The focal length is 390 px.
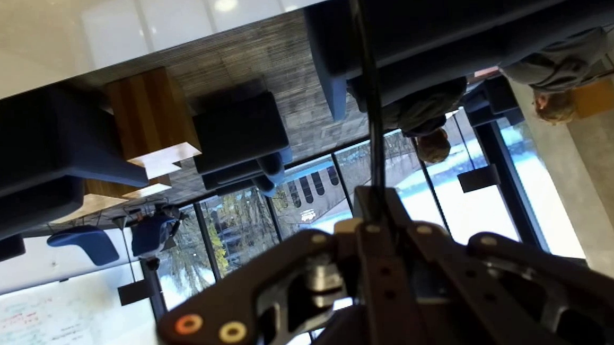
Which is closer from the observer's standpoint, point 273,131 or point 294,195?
point 273,131

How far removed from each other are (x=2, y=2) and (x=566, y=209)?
204.18 inches

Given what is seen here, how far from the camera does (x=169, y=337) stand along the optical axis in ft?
0.26

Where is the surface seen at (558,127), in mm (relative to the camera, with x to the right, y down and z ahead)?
(2738, -492, 4235)

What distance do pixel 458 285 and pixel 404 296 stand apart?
0.01 metres

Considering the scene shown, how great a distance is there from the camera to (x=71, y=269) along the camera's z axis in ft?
17.53

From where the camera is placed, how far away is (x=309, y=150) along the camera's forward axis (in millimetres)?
6325

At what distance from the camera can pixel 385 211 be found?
0.14 meters

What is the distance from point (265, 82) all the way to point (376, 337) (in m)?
3.28

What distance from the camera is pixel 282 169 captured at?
3395 millimetres

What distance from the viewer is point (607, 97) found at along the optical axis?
13.214 feet

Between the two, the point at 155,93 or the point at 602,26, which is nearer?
the point at 602,26

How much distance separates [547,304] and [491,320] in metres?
0.04

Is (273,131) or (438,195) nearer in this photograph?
(273,131)

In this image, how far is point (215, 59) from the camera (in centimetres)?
263.0

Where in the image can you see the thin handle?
(370, 82)

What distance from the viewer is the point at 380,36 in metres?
1.77

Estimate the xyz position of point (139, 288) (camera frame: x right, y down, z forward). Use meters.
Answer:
(-2.658, 1.848, 6.194)
